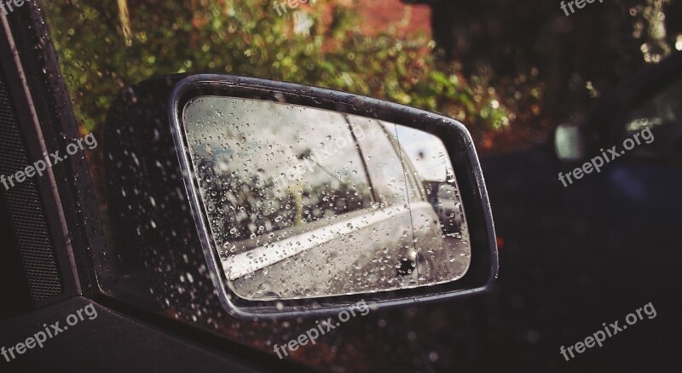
true distance the mirror glass at (322, 201) to the mirror frame at (355, 107)	59 millimetres
true distance the black mirror housing at (180, 224) to the car side mirror at (296, 193)	69 millimetres
the mirror glass at (322, 201) real-world length	170 millimetres
the car side mirror at (296, 193) maximum length	229 millimetres
the car side mirror at (296, 193) distance to camera	533 millimetres
the black mirror housing at (180, 224) size along longest axis	214 millimetres
the mirror frame length	204 millimetres
